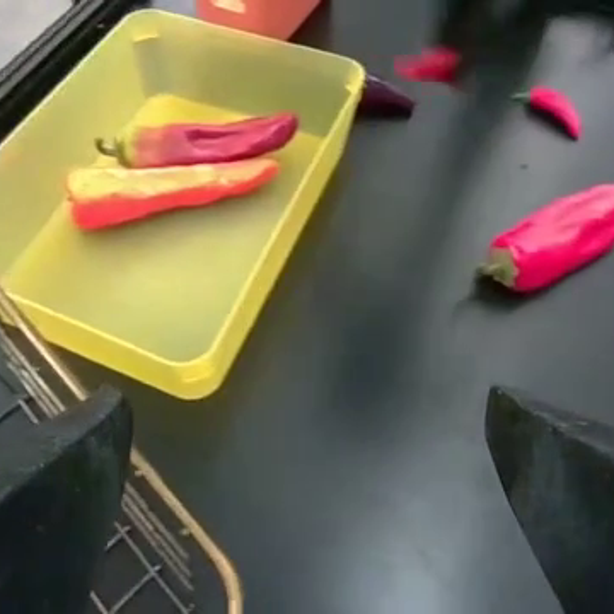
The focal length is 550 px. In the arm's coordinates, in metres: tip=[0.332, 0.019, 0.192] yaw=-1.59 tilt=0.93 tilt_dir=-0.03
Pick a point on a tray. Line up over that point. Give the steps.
Tray: at (142, 292)
Spot straight below the gripper: (280, 567)
Error right in the picture ≈ -0.087 m
Error up in the picture ≈ 0.163 m
Picture right, in the arm's axes = (cos(yaw), sin(yaw)) = (cos(-1.59), sin(-1.59)) = (-0.019, -1.000)
Picture up, in the arm's axes = (-sin(yaw), cos(yaw)) = (1.000, -0.019)
Move = error right * picture right + error up * picture up = -0.087 * (-0.019, -1.000) + 0.163 * (1.000, -0.019) = (0.165, 0.084) m
New position = tip + move = (0.332, 0.019) + (0.165, 0.084) = (0.497, 0.103) m
Length of the move = sqrt(0.165^2 + 0.084^2) = 0.185 m
Lined up already (within 0.02 m)? 0.185 >= 0.02, so no
